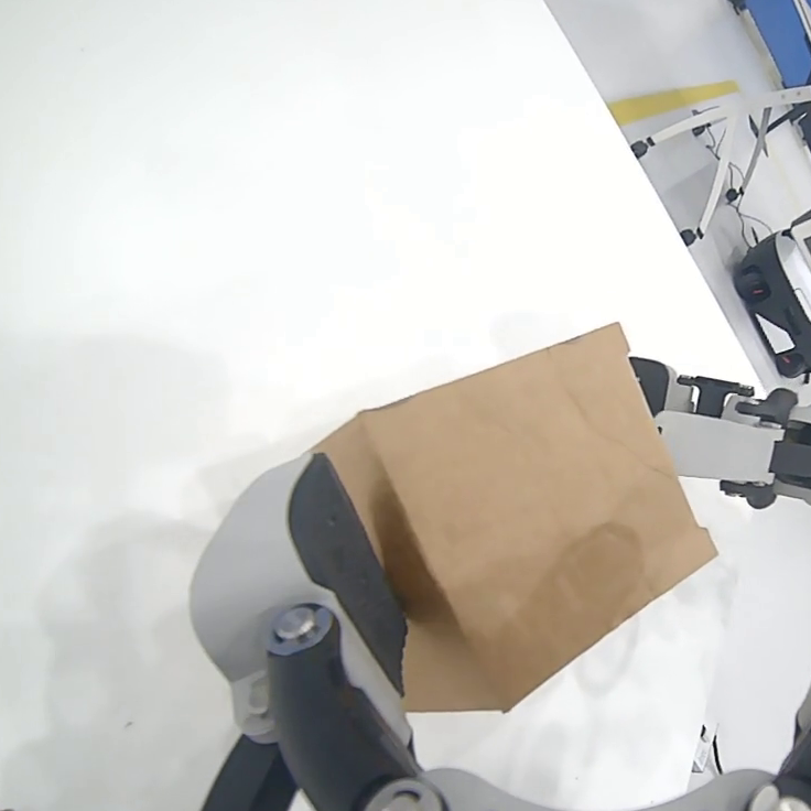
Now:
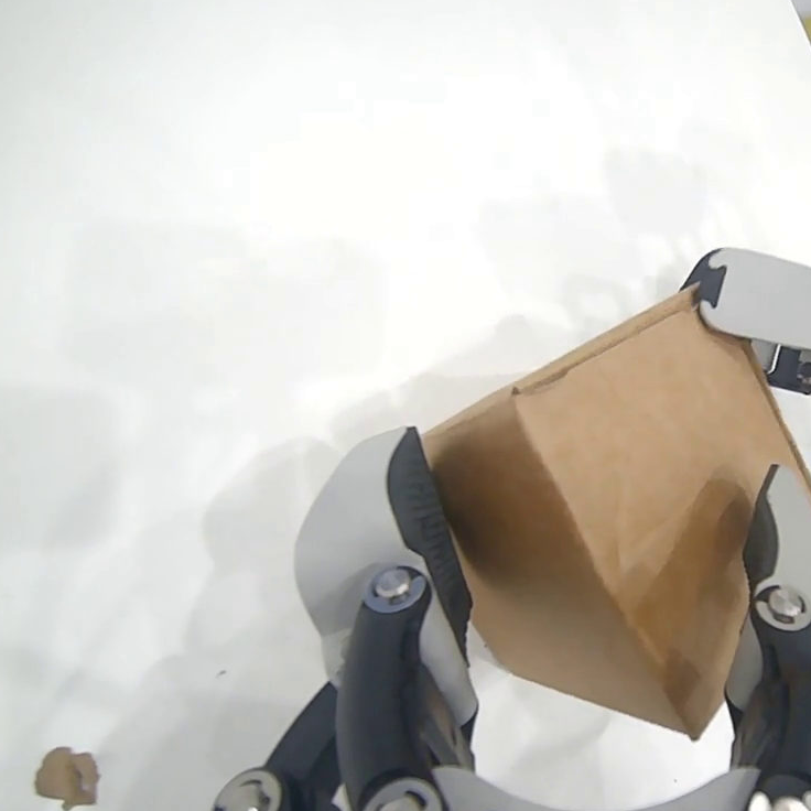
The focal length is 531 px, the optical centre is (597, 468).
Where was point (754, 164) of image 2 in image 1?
[582, 239]
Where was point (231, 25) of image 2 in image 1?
[97, 154]
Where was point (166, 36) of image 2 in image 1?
[39, 167]
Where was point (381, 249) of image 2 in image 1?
[251, 335]
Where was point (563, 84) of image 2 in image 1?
[404, 185]
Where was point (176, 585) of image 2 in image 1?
[81, 647]
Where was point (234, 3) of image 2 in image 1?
[98, 135]
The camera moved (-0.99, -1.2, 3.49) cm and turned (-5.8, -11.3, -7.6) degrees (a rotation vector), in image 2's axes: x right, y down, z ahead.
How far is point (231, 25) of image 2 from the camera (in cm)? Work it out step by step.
Match in image 1: (97, 154)
Lens distortion: too large to triangulate
Depth by eye ≈ 13.8 cm
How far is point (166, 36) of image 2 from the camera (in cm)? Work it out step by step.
Match in image 1: (39, 167)
Lens distortion: too large to triangulate
Depth by eye ≈ 12.7 cm
